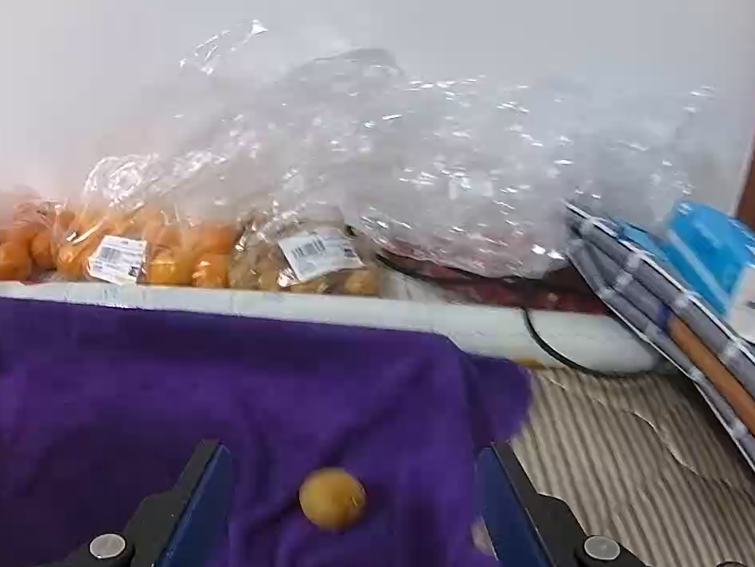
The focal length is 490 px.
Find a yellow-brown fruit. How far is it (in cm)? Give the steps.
Location: (332, 499)
Opposite edges: (298, 499), (366, 499)
Size in pixels = 366 − 298 = 68 px
Physical size ≈ 2.9 cm
Depth = focal length × physical size / size in pixels = 490 × 2.9 / 68 = 20.9 cm
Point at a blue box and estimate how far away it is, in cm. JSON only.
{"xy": [741, 277], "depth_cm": 25.7}
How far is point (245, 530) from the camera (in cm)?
19.8
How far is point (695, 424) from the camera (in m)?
0.267
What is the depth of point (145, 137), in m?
0.385
